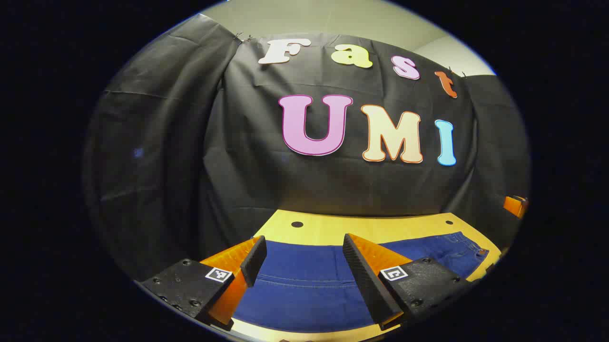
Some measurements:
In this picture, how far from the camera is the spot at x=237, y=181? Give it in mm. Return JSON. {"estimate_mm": 852}
